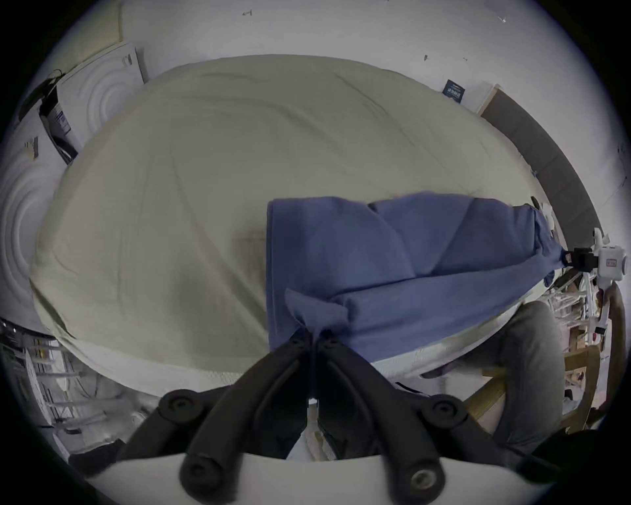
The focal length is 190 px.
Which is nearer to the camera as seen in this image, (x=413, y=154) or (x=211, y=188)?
(x=211, y=188)

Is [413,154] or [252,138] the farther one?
[413,154]

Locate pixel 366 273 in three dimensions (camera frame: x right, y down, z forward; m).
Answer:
(0.043, 0.017, 0.153)

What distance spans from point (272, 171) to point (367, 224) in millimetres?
110

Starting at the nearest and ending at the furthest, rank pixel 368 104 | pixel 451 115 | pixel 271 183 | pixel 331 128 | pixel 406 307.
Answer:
pixel 406 307 → pixel 271 183 → pixel 331 128 → pixel 368 104 → pixel 451 115

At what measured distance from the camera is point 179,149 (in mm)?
178

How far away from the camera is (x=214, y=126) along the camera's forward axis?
0.200 meters

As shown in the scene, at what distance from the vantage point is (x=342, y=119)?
0.238m

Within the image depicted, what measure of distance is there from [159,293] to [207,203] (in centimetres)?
10.3

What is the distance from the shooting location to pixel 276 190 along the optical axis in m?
0.170

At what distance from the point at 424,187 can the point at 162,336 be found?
0.342 m

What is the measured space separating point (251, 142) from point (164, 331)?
9.01 inches

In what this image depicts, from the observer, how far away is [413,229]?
177mm

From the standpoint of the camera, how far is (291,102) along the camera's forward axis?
0.244 m

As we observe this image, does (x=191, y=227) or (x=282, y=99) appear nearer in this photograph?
(x=191, y=227)

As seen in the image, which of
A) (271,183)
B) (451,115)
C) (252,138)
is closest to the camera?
(271,183)

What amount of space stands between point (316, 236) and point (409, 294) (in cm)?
9.6

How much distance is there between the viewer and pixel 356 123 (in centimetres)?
23.9

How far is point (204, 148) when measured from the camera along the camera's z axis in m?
0.182

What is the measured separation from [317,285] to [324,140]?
180mm

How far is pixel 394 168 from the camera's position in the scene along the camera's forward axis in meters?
0.208

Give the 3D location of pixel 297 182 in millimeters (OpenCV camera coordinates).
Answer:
(-18, -70, 176)

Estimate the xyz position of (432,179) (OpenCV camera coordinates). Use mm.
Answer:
(165, -104, 216)
